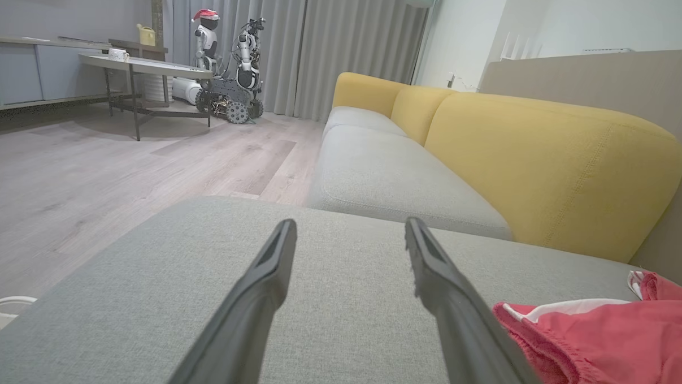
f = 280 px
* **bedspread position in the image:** No bedspread in view
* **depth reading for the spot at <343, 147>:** 1108 mm
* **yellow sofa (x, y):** <552, 157>
